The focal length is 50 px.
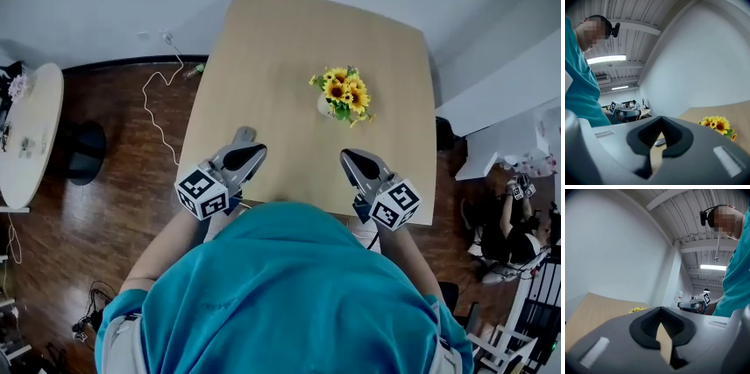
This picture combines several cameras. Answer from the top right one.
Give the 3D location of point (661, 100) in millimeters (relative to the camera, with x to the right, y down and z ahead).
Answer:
(138, 260, 1808)

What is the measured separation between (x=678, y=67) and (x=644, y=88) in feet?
8.162

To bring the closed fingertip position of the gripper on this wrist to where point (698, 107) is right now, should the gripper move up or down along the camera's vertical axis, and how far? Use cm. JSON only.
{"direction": "down", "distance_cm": 20.7}

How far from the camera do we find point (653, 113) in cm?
282.5

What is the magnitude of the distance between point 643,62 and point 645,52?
1.740 ft

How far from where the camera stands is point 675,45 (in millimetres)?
911

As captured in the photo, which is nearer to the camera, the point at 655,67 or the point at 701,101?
the point at 701,101

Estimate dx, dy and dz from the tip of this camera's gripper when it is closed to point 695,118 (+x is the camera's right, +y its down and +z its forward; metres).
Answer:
(0.435, 0.253, 0.414)

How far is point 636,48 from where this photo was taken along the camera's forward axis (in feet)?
5.386

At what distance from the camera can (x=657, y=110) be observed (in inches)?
87.06

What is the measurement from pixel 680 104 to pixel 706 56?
101.1 cm

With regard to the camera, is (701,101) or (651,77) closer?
(701,101)

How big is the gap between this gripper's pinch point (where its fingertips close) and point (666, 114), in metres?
1.760

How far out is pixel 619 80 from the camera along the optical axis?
336.3 cm

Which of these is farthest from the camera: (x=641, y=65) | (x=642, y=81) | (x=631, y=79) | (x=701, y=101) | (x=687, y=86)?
(x=631, y=79)

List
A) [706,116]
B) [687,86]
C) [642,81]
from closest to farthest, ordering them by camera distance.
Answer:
1. [706,116]
2. [687,86]
3. [642,81]

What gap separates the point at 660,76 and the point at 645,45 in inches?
52.28

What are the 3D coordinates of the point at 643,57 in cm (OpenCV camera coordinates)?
(-63.8, -158.3, 221.1)

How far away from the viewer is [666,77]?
54.29 inches

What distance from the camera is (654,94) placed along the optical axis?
220.4 centimetres

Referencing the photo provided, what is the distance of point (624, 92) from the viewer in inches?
181.76

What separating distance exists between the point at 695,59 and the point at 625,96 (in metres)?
5.314

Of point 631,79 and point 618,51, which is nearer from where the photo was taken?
point 618,51

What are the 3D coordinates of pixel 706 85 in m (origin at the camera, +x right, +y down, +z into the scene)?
(0.719, -0.095, 0.618)

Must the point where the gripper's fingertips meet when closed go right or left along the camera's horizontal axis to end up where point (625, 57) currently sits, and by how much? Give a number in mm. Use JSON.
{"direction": "left", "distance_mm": 910}

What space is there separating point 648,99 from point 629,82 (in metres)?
2.876

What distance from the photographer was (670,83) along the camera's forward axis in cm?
130.2
